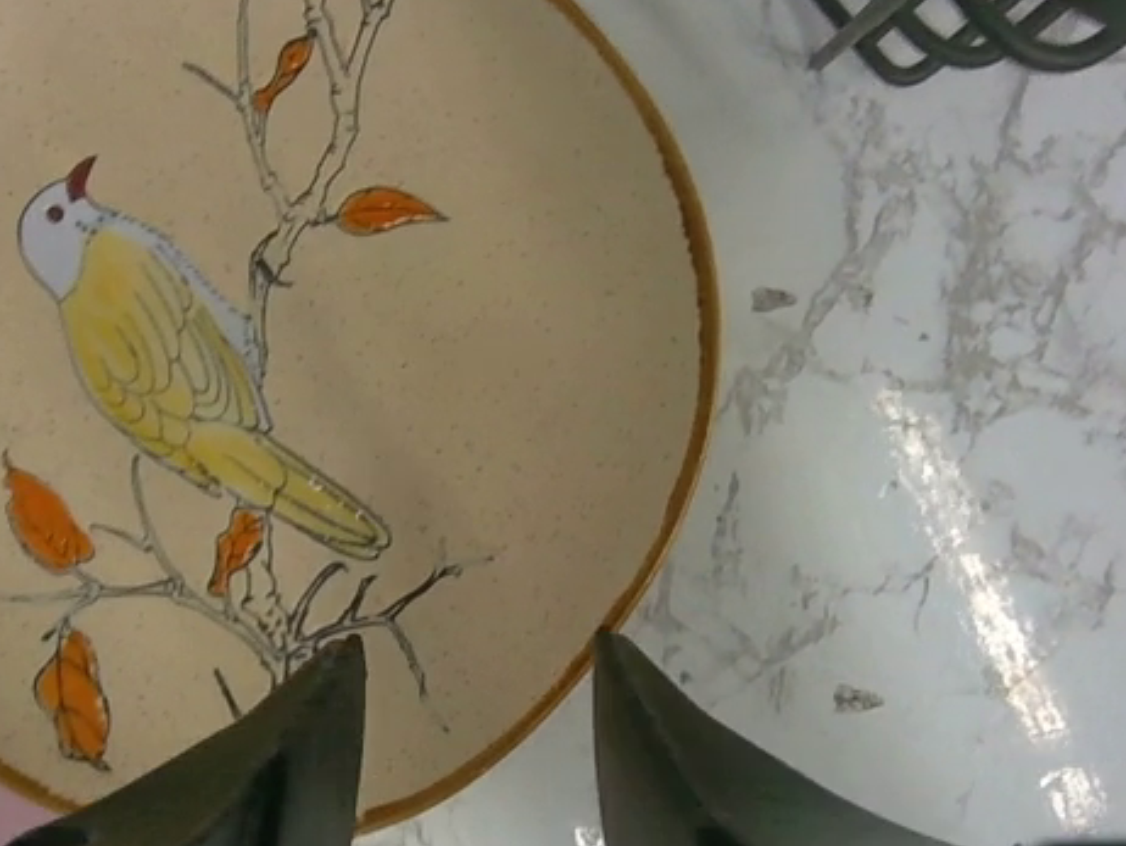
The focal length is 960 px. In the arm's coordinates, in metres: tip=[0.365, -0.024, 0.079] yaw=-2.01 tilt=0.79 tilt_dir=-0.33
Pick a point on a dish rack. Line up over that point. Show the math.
Dish rack: pixel (1071, 8)
Spot straight below the gripper: (505, 604)
Offset right in the image ≈ 0.114 m
Offset up in the image ≈ 0.120 m
Image right, in the arm's axes = (cos(yaw), sin(yaw)) = (cos(-2.01), sin(-2.01)) = (-0.425, -0.905)
Image up, in the arm's axes = (-sin(yaw), cos(yaw)) = (0.905, -0.425)
Move = offset right · image right + offset up · image up = 0.114 · (-0.425, -0.905) + 0.120 · (0.905, -0.425) = (0.060, -0.154) m
Goal = tip + move = (0.365, -0.024) + (0.060, -0.154) = (0.425, -0.178) m
Length of the move = √(0.060² + (-0.154)²) = 0.165 m
Lined up already (within 0.02 m)? 0.165 ≥ 0.02, so no
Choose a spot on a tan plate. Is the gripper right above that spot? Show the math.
Tan plate: pixel (344, 357)
Spot straight below the gripper: (505, 604)
Offset right in the image ≈ -0.034 m
Offset up in the image ≈ 0.051 m
Image right, in the arm's axes = (cos(yaw), sin(yaw)) = (cos(-2.01), sin(-2.01)) = (-0.425, -0.905)
Image up, in the arm's axes = (-sin(yaw), cos(yaw)) = (0.905, -0.425)
Move = offset right · image right + offset up · image up = -0.034 · (-0.425, -0.905) + 0.051 · (0.905, -0.425) = (0.061, 0.009) m
Goal = tip + move = (0.365, -0.024) + (0.061, 0.009) = (0.426, -0.015) m
Length of the move = √(0.061² + 0.009²) = 0.062 m
Lined up (within 0.02 m)? 0.062 ≥ 0.02, so no
